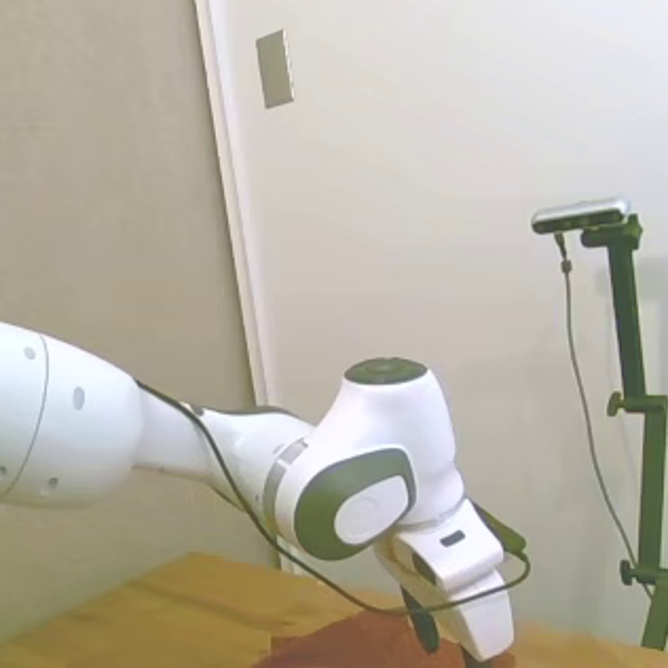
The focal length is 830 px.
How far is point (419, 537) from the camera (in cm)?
70.5
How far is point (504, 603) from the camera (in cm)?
69.5
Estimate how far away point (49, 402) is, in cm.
48.1
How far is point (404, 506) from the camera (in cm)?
65.8
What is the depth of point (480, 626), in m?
0.692
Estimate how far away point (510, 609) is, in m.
0.699
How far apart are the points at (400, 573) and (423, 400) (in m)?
0.228
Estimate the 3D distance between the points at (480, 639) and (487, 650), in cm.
1.3
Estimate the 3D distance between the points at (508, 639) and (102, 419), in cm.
40.1
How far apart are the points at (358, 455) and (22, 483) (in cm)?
25.5
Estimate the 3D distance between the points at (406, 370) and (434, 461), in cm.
7.9
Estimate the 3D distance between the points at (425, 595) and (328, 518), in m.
0.194
